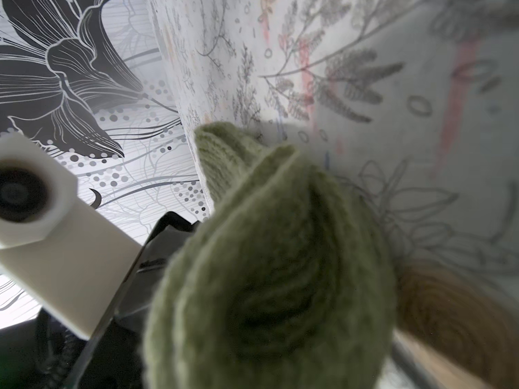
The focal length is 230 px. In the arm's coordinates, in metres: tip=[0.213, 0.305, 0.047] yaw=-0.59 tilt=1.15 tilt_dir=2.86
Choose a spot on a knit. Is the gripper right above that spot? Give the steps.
Knit: at (217, 354)
Where the gripper would land: (341, 300)
Gap right in the image ≈ 0.008 m (measured parallel to the ground, though from here the point appears left of the landing spot)
Gap up in the image ≈ 0.032 m (measured parallel to the ground, though from here the point appears below the landing spot)
Image right, in the arm's axes = (cos(yaw), sin(yaw)) = (cos(-0.59), sin(-0.59)) = (0.831, -0.556)
Image up, in the arm's axes = (-sin(yaw), cos(yaw)) = (0.556, 0.831)
Move = gap right * image right + gap up * image up = 0.008 * (0.831, -0.556) + 0.032 * (0.556, 0.831) = (0.024, 0.022) m
Goal = tip + move = (0.213, 0.305) + (0.024, 0.022) = (0.237, 0.327) m
Distance to move = sqrt(0.024^2 + 0.022^2) = 0.033 m
Lined up (within 0.02 m)? 0.033 >= 0.02, so no
